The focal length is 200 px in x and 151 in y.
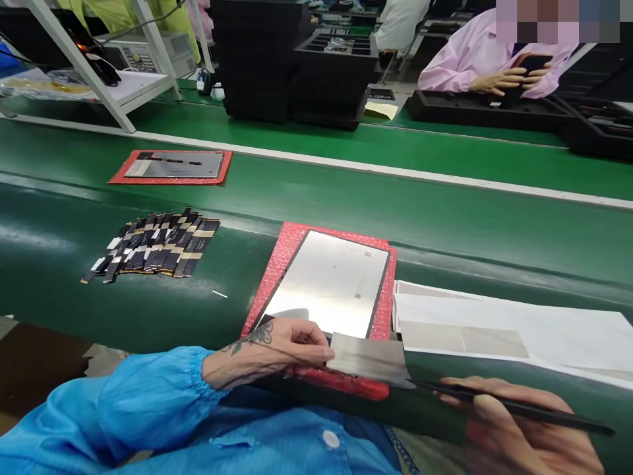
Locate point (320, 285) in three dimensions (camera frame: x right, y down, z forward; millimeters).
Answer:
(4, 99, 323)

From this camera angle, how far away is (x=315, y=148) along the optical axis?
74.1 centimetres

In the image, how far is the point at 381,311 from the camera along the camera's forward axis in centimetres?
32.4

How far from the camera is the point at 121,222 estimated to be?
0.365m

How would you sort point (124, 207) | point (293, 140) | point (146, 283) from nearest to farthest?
point (146, 283), point (124, 207), point (293, 140)

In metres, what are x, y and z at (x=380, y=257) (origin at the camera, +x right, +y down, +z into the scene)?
(0.102, 0.045, 0.369)

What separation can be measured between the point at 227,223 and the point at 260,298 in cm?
22.2

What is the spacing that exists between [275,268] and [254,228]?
139 millimetres

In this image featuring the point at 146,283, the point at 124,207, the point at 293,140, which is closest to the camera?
the point at 146,283

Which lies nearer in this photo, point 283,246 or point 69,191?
point 283,246

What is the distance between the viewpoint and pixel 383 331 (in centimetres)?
30.8

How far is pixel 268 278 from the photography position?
0.316m

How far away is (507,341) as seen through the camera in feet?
1.222

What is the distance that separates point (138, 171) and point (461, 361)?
83.0 centimetres

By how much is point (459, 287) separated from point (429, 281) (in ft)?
0.162

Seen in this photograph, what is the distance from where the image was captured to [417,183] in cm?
54.8

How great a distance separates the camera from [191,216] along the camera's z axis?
0.390 m

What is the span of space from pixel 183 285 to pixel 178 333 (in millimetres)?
99

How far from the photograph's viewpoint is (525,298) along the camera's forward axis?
0.427m

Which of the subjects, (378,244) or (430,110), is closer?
(378,244)

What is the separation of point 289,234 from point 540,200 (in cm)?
63.0

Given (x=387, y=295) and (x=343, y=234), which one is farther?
(x=343, y=234)

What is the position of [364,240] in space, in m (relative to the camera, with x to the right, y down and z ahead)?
(0.082, 0.008, 0.390)
